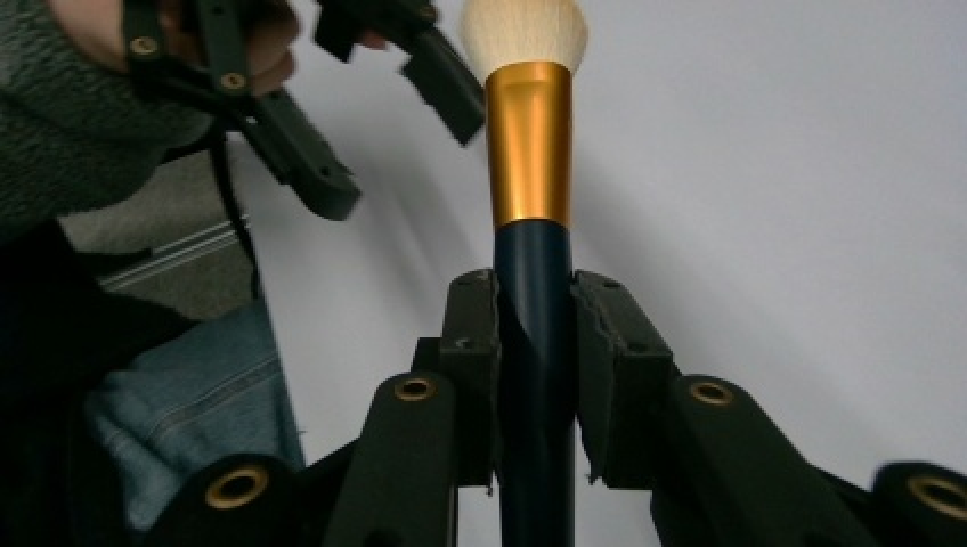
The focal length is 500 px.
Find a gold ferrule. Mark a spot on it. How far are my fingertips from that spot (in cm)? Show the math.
Where the fingertips would meet: pixel (521, 302), depth ~ 11.2 cm
Gold ferrule: pixel (527, 85), depth ~ 9.7 cm
Forward = object depth - fingertip depth = 9.7 - 11.2 = -1.5 cm
Right of the fingertips ~ 0.0 cm
Down from the fingertips ~ -4.3 cm
Total distance = sqrt(forward**2 + right**2 + down**2) = sqrt((-1.5)**2 + 0.0**2 + (-4.3)**2) = 4.6 cm
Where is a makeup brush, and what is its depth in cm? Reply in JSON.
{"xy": [525, 35], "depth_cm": 9.8}
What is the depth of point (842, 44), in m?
0.30
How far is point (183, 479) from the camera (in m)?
0.28
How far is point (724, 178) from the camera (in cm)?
25.8
